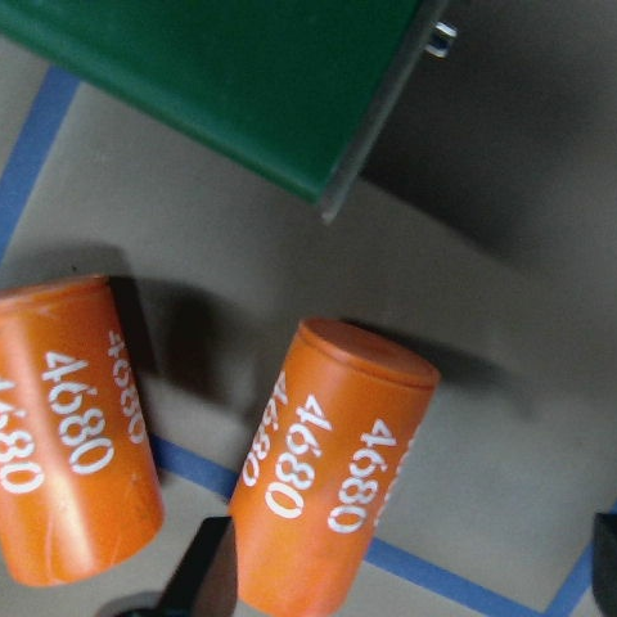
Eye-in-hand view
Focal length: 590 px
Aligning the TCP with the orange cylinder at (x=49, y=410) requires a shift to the left.
